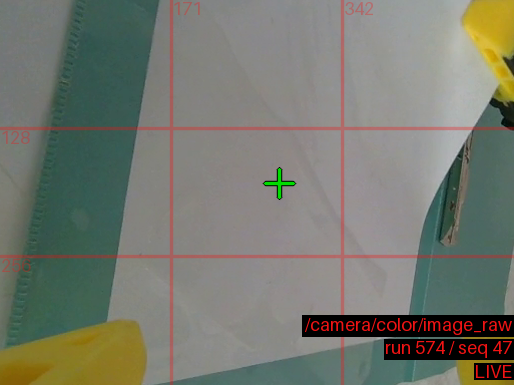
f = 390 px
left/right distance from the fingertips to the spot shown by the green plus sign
1.1 cm left
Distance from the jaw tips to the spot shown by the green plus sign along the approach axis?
9.0 cm
